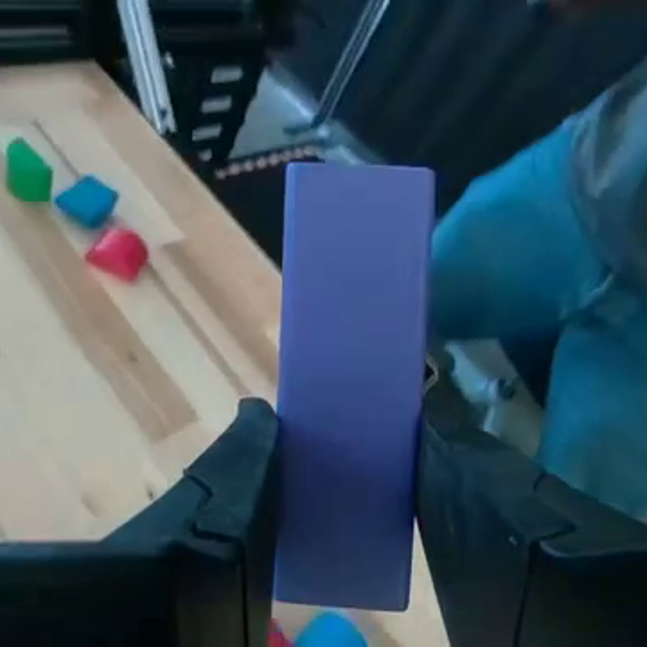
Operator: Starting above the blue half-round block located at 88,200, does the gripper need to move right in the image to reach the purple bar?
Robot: Yes
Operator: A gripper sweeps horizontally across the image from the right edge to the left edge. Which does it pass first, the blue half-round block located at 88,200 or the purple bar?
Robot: The purple bar
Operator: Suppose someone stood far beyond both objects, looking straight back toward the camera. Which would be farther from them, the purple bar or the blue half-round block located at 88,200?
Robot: The purple bar
